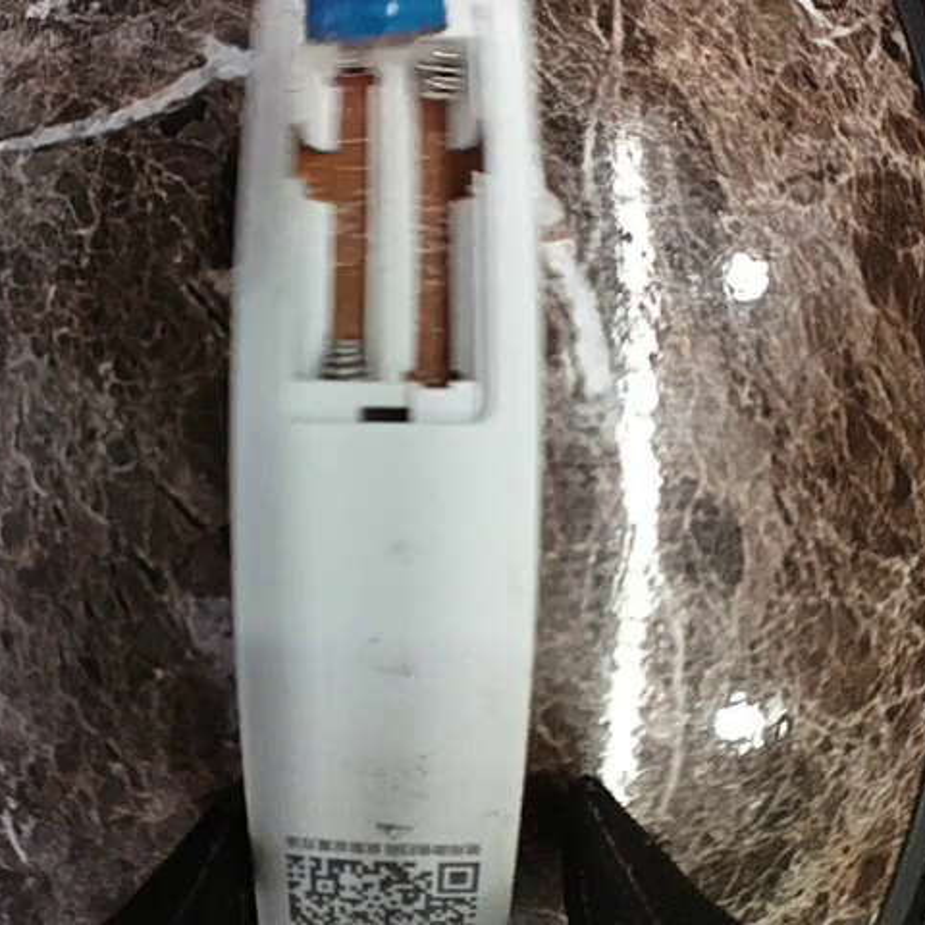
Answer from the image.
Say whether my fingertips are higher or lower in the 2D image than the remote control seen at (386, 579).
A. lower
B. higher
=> A.
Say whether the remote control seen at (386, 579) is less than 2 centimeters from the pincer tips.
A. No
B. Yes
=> A.
